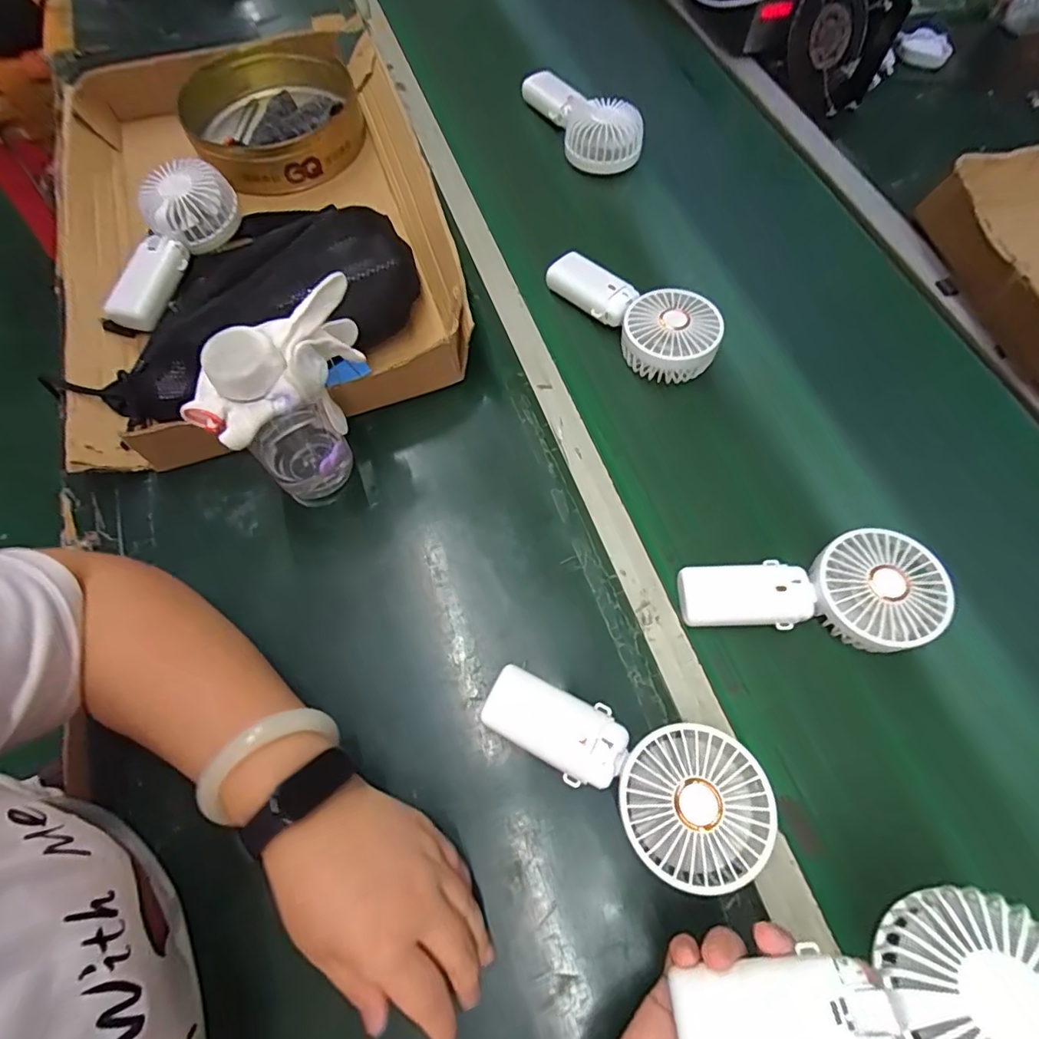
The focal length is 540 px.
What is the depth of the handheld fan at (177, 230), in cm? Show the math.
Edge pixels: (225, 178), (103, 321)
True size ≈ 18.1 cm
Size in the image = √((225 - 103)² + (321 - 178)²) = 188 px
Distance = focal length × true size / size in the image = 540 × 18.1 / 188 = 52.0 cm
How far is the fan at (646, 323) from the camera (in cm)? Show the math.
Edge pixels: (545, 279), (722, 341)
True size ≈ 18.3 cm
Size in the image = √((722 - 545)² + (341 - 279)²) = 188 px
Distance = focal length × true size / size in the image = 540 × 18.3 / 188 = 52.6 cm
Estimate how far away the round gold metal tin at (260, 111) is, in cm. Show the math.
Edge pixels: (180, 119), (365, 121)
True size ≈ 21.1 cm
Size in the image = √((365 - 180)² + (121 - 119)²) = 185 px
Distance = focal length × true size / size in the image = 540 × 21.1 / 185 = 61.6 cm
